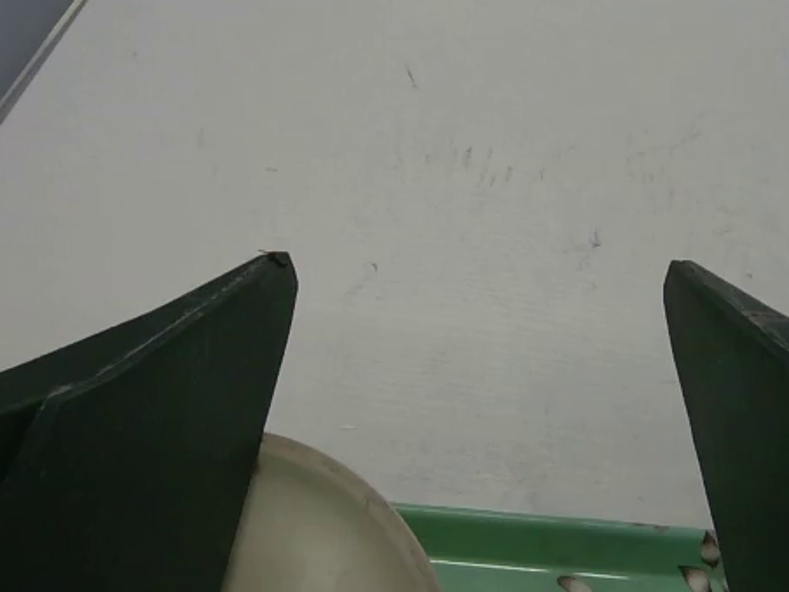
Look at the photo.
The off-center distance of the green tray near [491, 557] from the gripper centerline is 0.4 cm right.
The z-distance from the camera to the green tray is 22.0 cm.
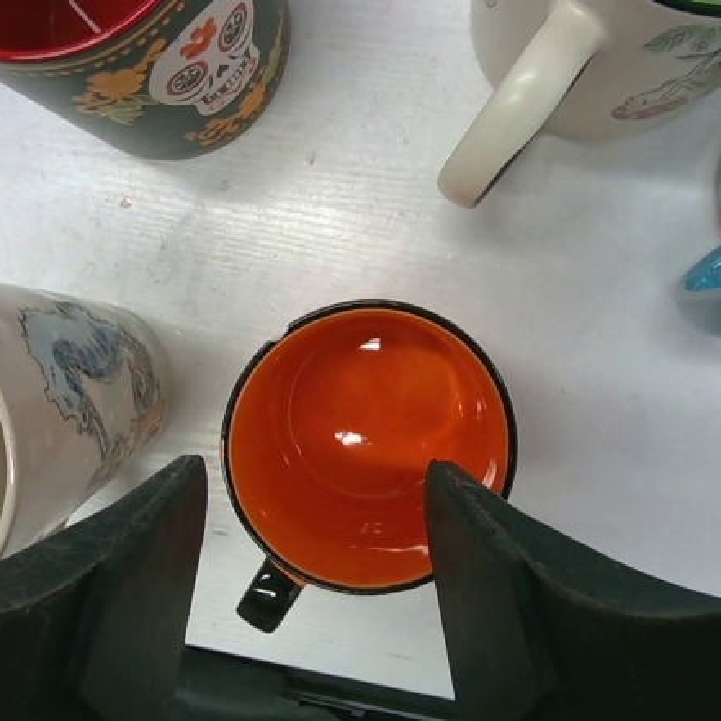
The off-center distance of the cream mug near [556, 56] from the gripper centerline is 6.2 cm right.
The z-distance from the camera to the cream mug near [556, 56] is 16.4 cm.
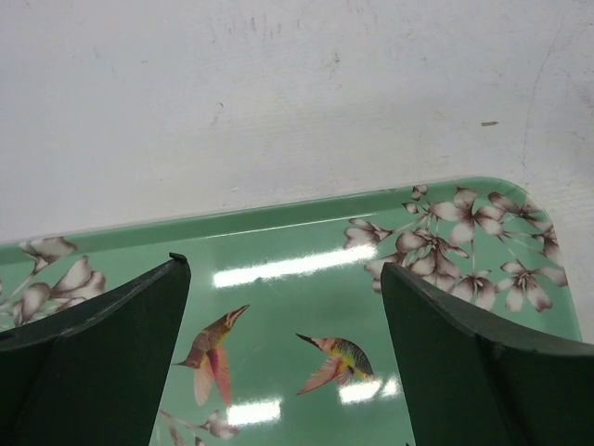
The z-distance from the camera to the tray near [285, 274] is 25.4 cm.
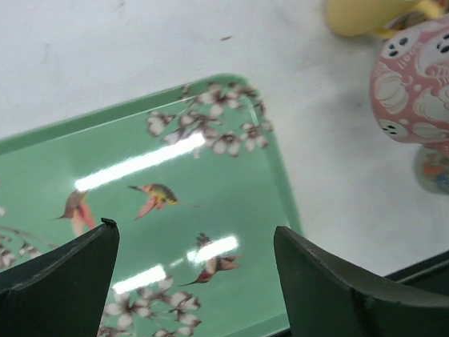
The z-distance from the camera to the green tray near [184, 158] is 36.4 cm.
